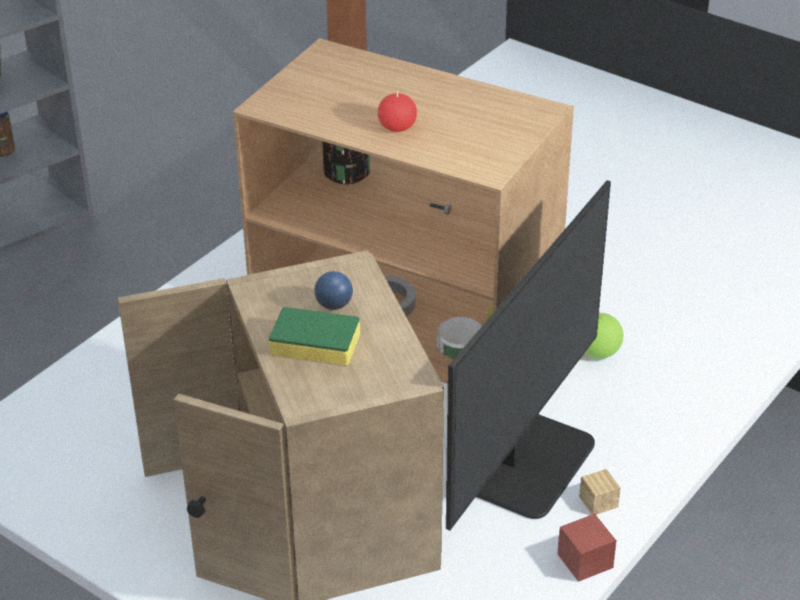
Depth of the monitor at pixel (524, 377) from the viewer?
2.43 meters
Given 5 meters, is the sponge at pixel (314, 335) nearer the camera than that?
yep
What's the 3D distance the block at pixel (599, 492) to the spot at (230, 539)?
0.58 meters
